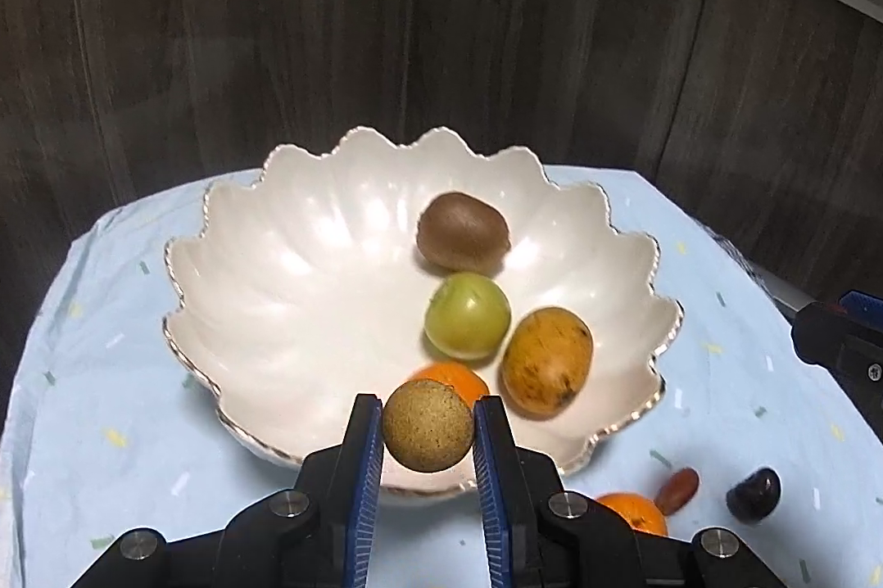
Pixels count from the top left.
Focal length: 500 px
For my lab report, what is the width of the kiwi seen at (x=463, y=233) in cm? 6.0
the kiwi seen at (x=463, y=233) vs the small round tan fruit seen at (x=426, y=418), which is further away kiwi
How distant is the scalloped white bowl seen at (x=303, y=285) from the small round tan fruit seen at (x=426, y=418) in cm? 23.2
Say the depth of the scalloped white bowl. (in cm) 32.3
